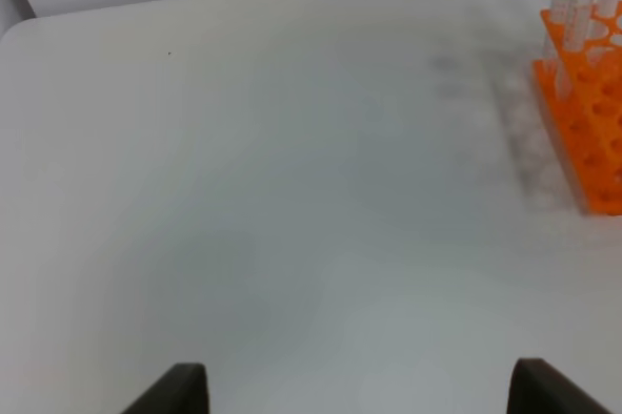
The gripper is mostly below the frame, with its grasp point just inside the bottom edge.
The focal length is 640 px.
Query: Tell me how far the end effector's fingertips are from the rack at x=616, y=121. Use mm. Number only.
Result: 280
